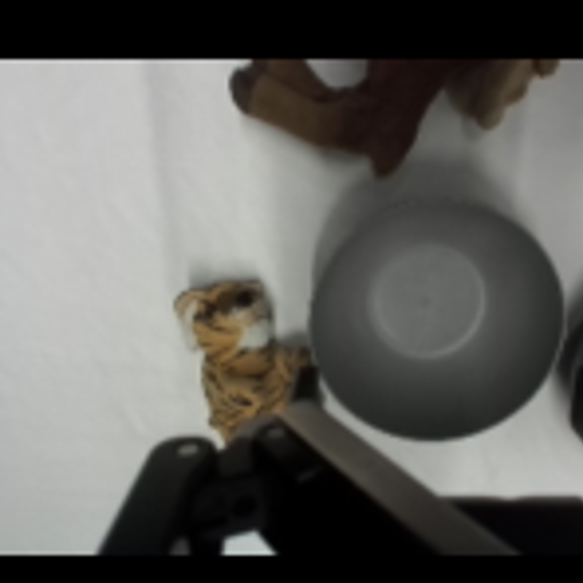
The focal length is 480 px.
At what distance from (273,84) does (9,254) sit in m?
0.26

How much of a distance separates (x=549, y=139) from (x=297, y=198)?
188 mm

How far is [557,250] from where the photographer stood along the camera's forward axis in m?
0.34

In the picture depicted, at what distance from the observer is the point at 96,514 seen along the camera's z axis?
0.47 meters

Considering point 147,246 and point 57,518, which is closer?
point 147,246

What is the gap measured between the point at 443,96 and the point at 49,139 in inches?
11.43

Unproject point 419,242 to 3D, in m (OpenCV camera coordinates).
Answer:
(0.097, -0.037, 0.353)

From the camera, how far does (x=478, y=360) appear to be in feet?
1.18

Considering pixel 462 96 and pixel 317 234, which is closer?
pixel 462 96

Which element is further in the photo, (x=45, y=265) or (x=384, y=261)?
(x=45, y=265)

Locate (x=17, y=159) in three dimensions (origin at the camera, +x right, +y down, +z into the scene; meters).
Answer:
(-0.203, -0.099, 0.393)

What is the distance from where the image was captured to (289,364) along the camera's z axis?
37.7 cm

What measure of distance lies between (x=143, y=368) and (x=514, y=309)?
30.9 centimetres

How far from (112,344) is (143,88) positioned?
20.5 cm

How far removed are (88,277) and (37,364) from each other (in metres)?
0.10

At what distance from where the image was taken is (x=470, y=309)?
1.186ft

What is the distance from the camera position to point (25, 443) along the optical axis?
463 mm

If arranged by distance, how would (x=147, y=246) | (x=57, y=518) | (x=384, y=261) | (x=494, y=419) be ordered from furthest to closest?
(x=57, y=518), (x=147, y=246), (x=384, y=261), (x=494, y=419)

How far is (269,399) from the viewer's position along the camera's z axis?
0.38m

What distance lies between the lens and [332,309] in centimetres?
35.1

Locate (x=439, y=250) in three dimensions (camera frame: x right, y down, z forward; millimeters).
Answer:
(112, -32, 353)

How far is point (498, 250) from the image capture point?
13.03 inches

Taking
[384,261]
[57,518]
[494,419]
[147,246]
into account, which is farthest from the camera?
[57,518]
